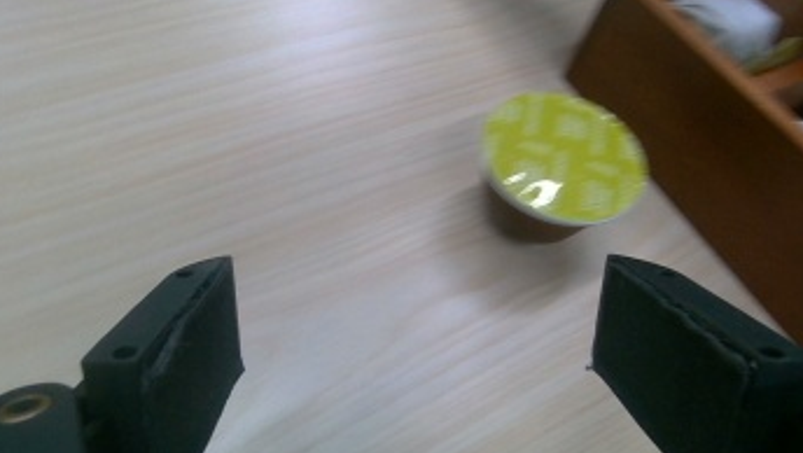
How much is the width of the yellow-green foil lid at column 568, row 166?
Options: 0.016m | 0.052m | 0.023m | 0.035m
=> 0.052m
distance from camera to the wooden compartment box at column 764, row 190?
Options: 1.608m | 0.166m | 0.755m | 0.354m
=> 0.166m
